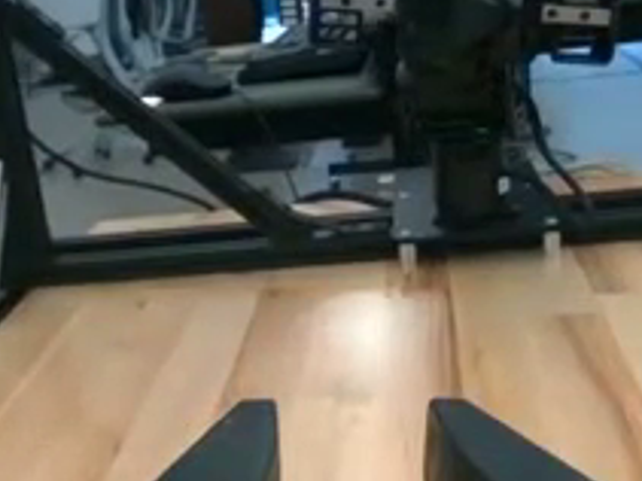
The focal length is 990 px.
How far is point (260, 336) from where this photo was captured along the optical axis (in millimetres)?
617

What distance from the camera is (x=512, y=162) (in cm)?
75.6

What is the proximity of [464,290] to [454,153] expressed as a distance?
10.9 cm

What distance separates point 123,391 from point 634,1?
0.802m

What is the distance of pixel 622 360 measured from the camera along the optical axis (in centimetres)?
54.3

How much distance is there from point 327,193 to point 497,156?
17.7 centimetres

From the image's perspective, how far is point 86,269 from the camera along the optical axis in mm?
767

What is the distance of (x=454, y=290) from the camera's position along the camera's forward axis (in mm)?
662

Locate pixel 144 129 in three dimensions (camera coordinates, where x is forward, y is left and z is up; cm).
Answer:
(74.3, 13.4, 8.3)

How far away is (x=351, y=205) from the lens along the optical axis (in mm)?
819

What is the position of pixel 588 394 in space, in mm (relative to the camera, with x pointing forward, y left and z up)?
(512, -137, -79)

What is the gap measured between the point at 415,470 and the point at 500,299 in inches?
8.46

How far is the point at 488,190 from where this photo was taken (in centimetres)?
72.9

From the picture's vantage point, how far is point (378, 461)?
46.4cm

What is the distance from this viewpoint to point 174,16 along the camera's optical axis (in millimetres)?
4626

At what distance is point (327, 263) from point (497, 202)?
134mm

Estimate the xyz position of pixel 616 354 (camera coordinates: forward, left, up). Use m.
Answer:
(0.552, -0.162, -0.063)

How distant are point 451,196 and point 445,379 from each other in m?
0.219
